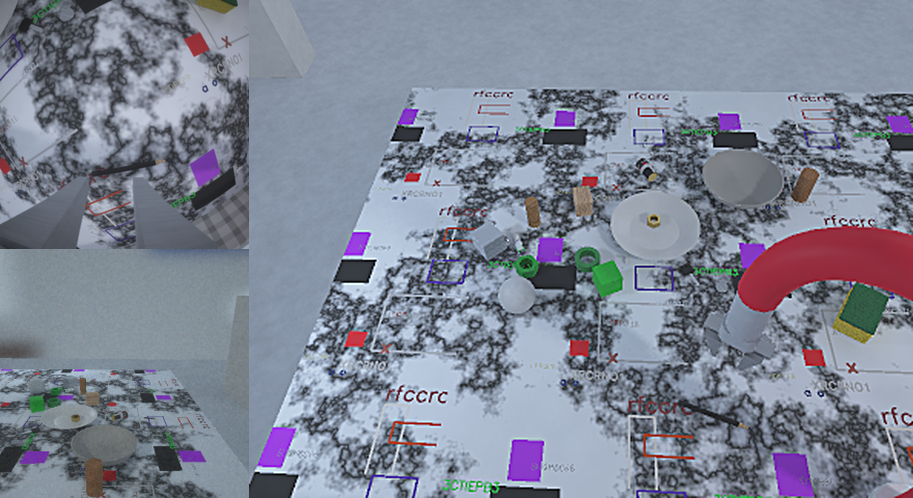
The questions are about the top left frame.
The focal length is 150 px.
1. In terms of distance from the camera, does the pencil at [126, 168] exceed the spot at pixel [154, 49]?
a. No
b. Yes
b. Yes
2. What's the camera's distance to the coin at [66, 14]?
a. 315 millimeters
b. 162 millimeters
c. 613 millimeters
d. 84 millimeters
b. 162 millimeters
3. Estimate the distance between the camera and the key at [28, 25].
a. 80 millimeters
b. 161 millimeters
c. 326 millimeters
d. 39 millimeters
b. 161 millimeters
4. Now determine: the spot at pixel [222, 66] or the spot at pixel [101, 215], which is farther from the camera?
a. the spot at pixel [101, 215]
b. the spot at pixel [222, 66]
a. the spot at pixel [101, 215]
